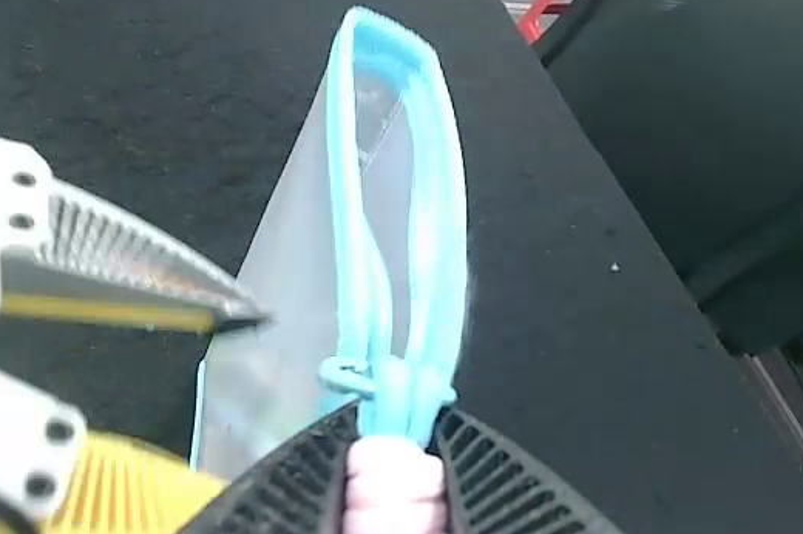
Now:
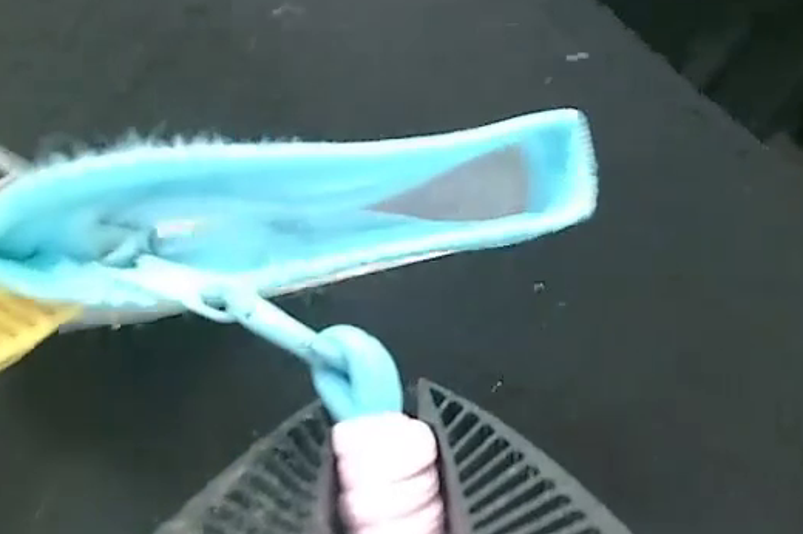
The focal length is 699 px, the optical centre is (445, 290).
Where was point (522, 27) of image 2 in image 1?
[579, 218]
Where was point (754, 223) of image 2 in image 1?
[723, 464]
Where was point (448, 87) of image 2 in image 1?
[501, 253]
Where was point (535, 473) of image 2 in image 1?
on the gripper
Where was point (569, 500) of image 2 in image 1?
on the gripper
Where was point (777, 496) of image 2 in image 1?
out of view
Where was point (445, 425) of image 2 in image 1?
on the gripper
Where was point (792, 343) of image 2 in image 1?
out of view
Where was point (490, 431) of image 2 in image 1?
on the gripper
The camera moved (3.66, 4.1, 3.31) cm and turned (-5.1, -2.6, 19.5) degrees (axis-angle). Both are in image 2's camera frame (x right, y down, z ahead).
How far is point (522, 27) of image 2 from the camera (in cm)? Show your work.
Same point in image 1: (579, 218)
Lens distortion: small
With the camera's turn undone = (579, 218) rotated by (5.1, 2.6, -19.5) degrees = (571, 107)
Shift in y = 107 - 27 = 80 px
Pixels from centre = 107 - 290 = -183 px
Depth = (focal length * move down - pixels from centre * move ahead) / shift = (699 * 4.1 - (-183) * 3.31) / 80 = (2865.9 - (-605.73)) / 80 = 3471.63 / 80 = 43.4 cm
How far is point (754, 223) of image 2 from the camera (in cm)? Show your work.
Same point in image 1: (723, 464)
Lens distortion: small
With the camera's turn undone = (723, 464) rotated by (5.1, 2.6, -19.5) degrees = (789, 295)
Shift in y = 295 - 223 = 72 px
Pixels from centre = 295 - 290 = 5 px
Depth = (focal length * move down - pixels from centre * move ahead) / shift = (699 * 4.1 - 5 * 3.31) / 72 = (2865.9 - 16.55) / 72 = 2849.35 / 72 = 39.6 cm
